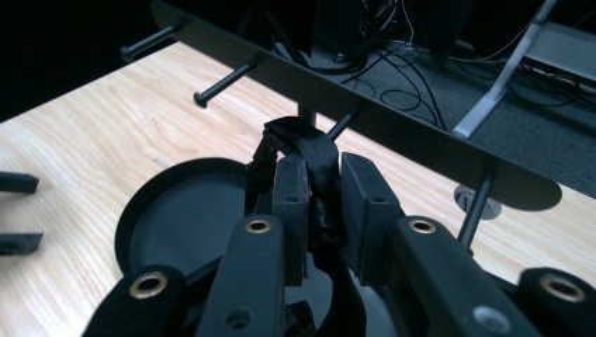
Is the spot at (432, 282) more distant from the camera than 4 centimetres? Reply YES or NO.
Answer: YES
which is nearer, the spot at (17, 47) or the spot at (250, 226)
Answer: the spot at (250, 226)
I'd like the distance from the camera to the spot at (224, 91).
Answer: ~46.4 centimetres
